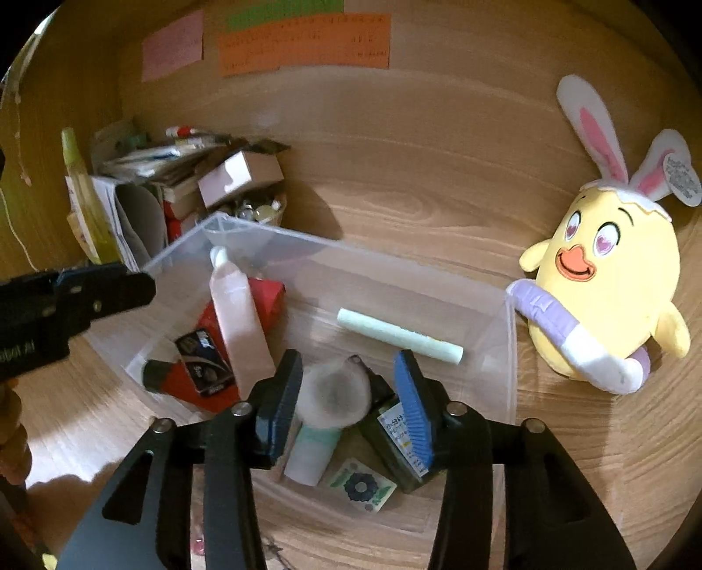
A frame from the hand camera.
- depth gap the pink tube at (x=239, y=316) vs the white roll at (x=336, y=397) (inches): 1.6
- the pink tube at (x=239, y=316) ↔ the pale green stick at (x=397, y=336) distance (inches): 4.8
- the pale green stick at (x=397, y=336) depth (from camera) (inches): 8.3
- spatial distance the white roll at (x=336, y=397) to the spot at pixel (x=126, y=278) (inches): 5.2
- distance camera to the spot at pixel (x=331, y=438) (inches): 5.9
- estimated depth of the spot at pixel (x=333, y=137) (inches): 10.3
